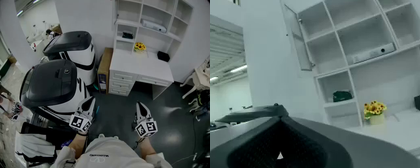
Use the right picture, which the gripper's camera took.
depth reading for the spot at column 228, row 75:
4.4 m.
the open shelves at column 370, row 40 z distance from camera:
1.1 m.
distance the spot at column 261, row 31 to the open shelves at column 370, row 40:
1.4 m.
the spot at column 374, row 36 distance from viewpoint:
1.1 m.
